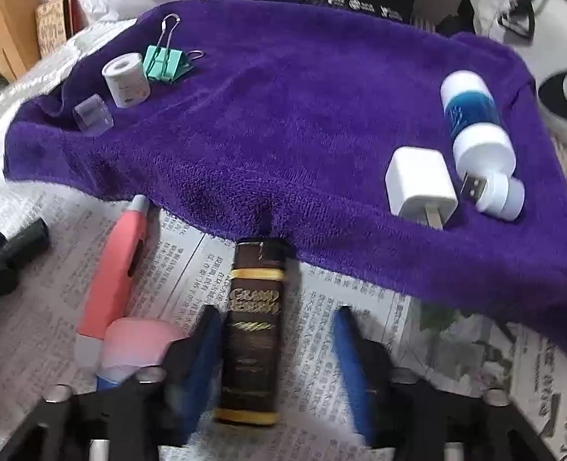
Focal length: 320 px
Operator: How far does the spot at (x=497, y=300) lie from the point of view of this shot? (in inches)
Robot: Maybe 4.3 inches.
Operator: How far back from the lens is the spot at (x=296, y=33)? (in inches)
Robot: Maybe 9.4 inches.
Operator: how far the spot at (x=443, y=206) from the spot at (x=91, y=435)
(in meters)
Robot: Somewhere around 0.149 meters.
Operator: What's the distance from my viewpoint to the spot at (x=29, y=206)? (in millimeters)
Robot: 159 millimeters, roughly.
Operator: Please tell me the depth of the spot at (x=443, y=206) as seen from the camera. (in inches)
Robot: That's 4.9 inches.
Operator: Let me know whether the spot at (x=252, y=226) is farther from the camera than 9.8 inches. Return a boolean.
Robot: false
